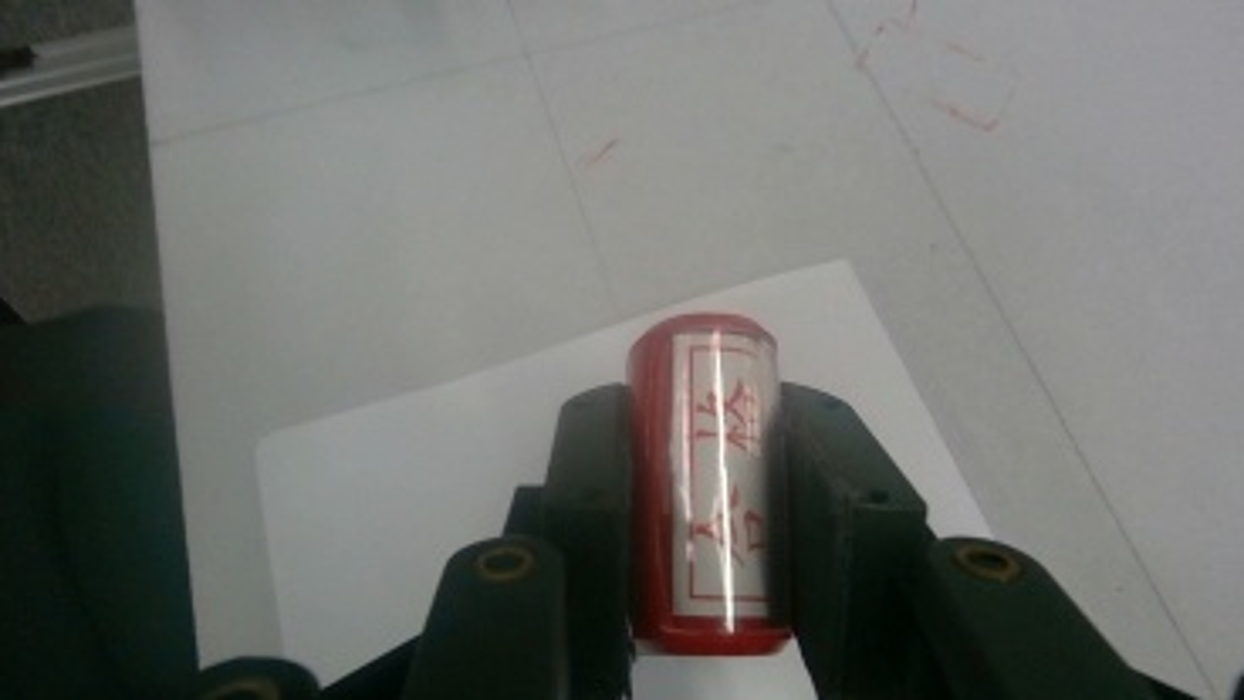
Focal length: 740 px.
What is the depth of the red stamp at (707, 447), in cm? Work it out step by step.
Real size ≈ 4.3 cm
Edges: (704, 316), (713, 654)
Size in the image = √((713 - 704)² + (654 - 316)²) = 338 px
Distance from the camera = focal length × real size / size in the image = 740 × 4.3 / 338 = 9.4 cm
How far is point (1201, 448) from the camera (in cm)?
17.0
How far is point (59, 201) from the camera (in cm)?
90.6
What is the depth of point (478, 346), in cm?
17.8
